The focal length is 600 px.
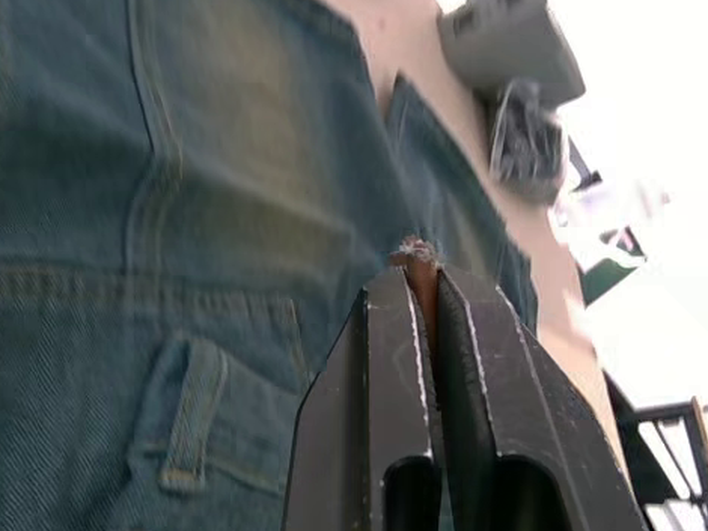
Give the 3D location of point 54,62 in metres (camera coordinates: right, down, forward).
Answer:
(-0.107, -0.073, 0.213)

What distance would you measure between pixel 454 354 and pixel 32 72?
0.635ft

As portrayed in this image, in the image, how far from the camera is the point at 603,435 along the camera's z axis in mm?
63

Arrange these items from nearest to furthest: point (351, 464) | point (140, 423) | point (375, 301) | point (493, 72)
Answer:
point (351, 464), point (375, 301), point (140, 423), point (493, 72)

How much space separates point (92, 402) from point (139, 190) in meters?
0.081

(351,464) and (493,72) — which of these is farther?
(493,72)

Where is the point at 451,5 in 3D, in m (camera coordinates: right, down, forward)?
(0.120, -0.324, 0.724)

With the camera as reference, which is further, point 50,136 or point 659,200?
point 659,200

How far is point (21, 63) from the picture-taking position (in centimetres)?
20.1

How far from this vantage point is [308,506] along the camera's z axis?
58 mm

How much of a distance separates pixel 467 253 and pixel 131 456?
362mm

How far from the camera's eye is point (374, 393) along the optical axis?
6.6cm

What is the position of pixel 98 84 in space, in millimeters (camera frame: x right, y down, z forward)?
(-97, -69, 227)

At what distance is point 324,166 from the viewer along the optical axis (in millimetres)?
349

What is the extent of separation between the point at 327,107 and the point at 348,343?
0.317 meters

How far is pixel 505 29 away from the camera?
597 millimetres

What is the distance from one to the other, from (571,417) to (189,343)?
0.587 ft

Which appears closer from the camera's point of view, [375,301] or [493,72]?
[375,301]

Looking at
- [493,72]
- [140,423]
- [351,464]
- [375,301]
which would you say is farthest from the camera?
[493,72]

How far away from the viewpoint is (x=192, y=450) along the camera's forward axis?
0.202 metres

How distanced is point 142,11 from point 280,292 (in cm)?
14.2

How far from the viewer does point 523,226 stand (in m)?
0.700

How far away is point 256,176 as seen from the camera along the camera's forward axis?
293 millimetres
